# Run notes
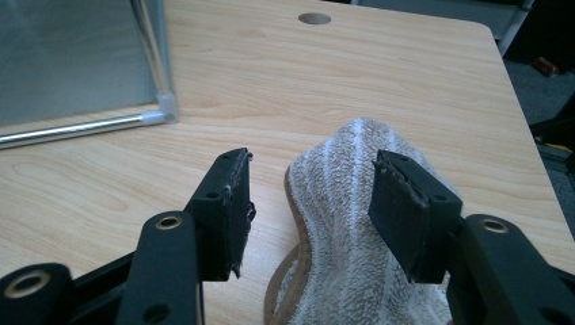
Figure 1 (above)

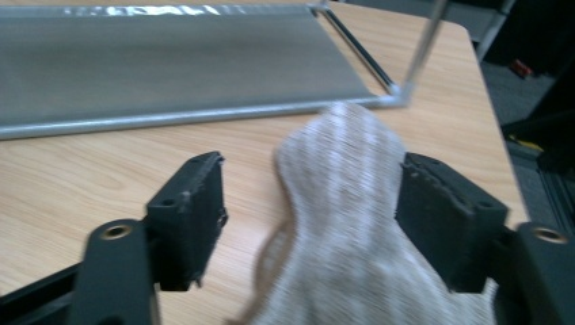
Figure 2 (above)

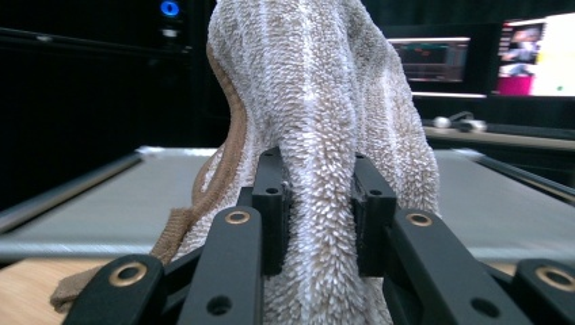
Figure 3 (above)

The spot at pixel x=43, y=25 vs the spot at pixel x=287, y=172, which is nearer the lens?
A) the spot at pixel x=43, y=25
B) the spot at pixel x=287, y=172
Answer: B
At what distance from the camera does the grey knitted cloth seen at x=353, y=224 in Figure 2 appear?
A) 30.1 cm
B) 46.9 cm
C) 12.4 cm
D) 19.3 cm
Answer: C
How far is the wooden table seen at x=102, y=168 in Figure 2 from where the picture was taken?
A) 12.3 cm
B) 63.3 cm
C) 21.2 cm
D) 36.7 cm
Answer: C
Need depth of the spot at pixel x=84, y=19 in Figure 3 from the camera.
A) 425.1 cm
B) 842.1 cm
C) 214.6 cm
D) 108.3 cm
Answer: D
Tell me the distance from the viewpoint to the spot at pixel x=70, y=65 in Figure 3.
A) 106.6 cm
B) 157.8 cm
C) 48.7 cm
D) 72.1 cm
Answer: A
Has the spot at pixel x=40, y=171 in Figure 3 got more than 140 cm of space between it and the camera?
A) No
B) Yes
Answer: A
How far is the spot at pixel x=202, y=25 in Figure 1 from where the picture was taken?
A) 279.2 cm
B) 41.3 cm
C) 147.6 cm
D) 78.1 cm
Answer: B
